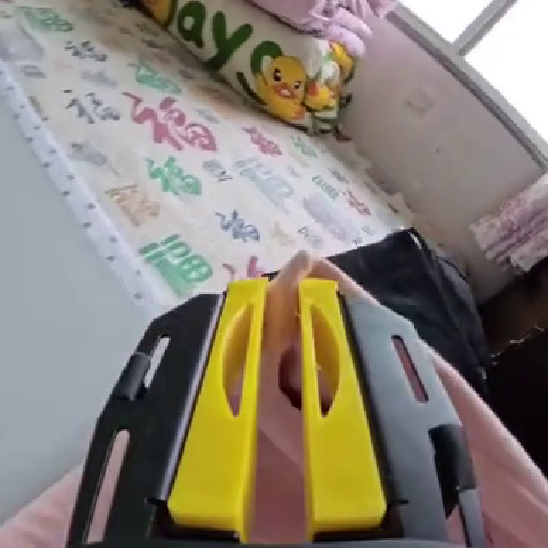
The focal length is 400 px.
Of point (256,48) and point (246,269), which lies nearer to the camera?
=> point (246,269)
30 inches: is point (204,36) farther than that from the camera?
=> Yep
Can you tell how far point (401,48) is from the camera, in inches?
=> 57.8
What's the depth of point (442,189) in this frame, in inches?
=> 61.3
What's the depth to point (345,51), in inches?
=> 48.4
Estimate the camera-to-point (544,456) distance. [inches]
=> 40.8
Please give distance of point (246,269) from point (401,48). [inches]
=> 54.1
